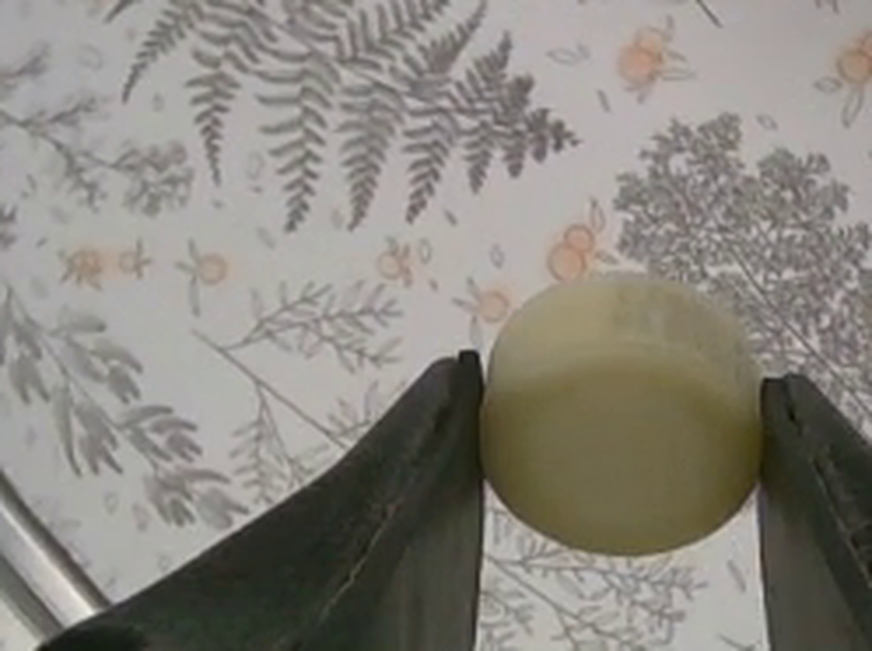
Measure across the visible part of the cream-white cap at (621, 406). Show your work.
Real size: about 3.1 cm
Edges: (621, 274), (621, 554)
Size in pixels = 554 - 274 = 280 px
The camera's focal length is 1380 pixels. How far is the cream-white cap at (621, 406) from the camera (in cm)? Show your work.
Depth = focal length * real size / size in pixels = 1380 * 3.1 / 280 = 15.3 cm
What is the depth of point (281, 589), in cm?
8.5
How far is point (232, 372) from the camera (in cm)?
40.1
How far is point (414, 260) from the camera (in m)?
0.395
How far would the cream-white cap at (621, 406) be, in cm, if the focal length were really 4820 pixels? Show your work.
Depth = focal length * real size / size in pixels = 4820 * 3.1 / 280 = 53.4 cm
